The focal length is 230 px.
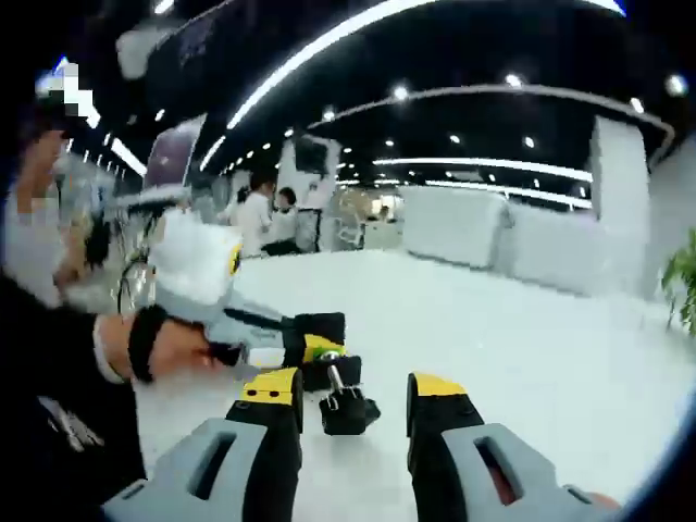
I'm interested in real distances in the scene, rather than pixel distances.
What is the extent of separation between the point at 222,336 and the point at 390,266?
1.850ft

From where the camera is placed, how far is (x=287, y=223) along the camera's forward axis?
2214mm

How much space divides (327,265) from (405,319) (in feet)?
1.114

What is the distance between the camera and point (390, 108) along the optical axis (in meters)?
3.419

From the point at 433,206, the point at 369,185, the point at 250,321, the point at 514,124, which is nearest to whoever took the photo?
the point at 250,321

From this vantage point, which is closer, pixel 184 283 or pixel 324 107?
pixel 184 283

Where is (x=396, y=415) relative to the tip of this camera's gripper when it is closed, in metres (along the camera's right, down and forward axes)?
(0.019, 0.065, 0.020)

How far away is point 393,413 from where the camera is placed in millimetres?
150

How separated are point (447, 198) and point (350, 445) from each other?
79.0 cm

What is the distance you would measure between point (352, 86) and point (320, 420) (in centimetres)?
386.9

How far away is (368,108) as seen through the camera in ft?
10.927

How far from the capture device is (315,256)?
28.95 inches

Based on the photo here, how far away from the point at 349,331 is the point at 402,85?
3555 mm

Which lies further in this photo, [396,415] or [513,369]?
[513,369]

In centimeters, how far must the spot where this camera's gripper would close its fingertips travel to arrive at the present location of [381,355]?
11.9

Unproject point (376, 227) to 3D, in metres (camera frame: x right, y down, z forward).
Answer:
(0.263, -0.473, 3.171)

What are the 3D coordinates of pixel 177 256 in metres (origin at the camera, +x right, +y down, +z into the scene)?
(-0.128, -0.004, 0.126)

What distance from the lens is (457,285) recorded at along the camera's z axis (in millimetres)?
519

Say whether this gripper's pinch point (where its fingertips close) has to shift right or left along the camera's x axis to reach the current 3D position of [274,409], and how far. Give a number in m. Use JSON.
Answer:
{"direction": "left", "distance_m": 0.042}

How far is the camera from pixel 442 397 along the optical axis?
0.250 ft

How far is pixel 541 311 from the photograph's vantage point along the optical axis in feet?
1.145

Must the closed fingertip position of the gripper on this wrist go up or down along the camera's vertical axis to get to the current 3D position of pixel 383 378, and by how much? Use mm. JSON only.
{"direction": "down", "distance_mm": 55}

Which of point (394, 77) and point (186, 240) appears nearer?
point (186, 240)

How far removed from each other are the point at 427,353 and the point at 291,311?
200mm

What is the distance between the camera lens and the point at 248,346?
155 mm

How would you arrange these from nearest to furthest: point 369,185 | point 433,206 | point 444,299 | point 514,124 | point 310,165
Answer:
point 444,299 < point 433,206 < point 310,165 < point 514,124 < point 369,185

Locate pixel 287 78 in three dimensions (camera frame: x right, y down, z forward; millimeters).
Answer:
(-1082, -2816, 2569)
